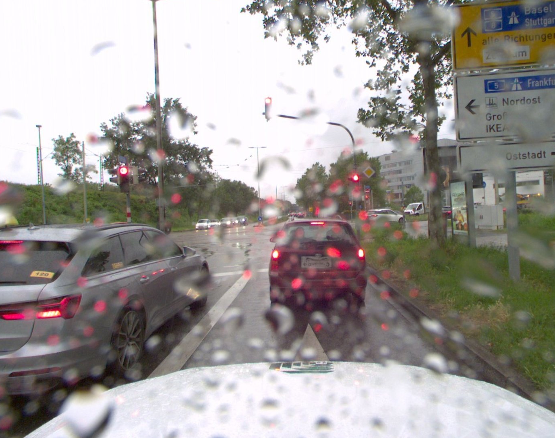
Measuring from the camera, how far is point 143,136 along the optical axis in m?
66.2

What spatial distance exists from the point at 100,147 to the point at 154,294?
2573 inches

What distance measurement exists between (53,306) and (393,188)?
19.0 ft

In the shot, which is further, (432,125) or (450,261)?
(450,261)

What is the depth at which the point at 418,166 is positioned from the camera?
22.9 feet

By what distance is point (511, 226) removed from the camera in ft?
70.0

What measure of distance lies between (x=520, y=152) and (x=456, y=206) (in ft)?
4.48

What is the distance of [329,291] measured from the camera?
19.9 feet

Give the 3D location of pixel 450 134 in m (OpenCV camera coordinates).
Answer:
(3.10, -1.49, 6.80)

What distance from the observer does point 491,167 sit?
657cm

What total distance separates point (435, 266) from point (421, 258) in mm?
1598

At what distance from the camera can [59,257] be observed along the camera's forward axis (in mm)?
3269

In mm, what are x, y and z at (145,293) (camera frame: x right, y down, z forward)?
(-2424, 1365, 7429)

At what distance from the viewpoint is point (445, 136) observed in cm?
684

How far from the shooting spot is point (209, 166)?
6649cm

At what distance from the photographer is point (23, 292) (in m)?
3.06

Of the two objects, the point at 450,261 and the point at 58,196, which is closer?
the point at 450,261

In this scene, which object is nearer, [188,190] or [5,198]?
[5,198]

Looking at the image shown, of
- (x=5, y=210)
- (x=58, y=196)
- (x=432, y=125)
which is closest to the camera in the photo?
(x=432, y=125)

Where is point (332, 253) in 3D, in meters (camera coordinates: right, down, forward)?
(0.90, 0.54, 6.16)

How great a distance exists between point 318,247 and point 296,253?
36 centimetres

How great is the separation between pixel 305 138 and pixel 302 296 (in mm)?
11413

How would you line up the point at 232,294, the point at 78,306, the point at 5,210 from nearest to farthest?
the point at 78,306, the point at 232,294, the point at 5,210
